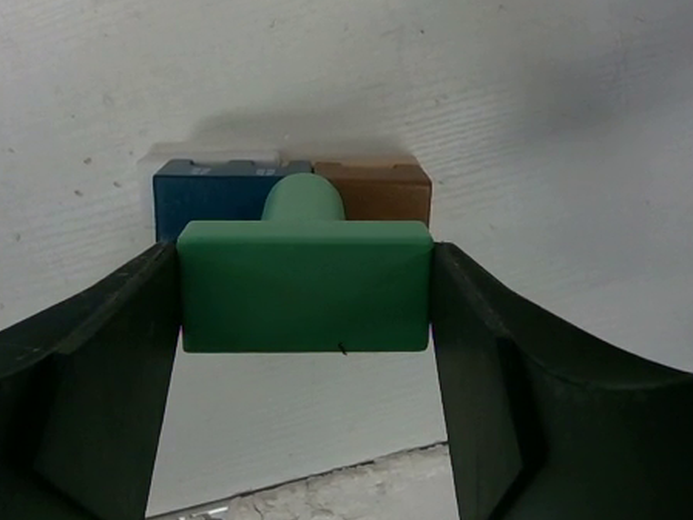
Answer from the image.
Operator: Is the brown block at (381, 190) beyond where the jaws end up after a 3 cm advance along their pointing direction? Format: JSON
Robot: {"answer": true}
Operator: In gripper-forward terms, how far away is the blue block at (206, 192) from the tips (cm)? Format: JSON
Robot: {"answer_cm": 6.9}
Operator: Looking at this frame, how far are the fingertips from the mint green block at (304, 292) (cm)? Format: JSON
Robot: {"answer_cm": 0.9}
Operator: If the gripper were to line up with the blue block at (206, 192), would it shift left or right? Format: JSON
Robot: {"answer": "left"}
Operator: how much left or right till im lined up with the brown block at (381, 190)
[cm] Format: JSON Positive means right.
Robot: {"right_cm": 2.7}
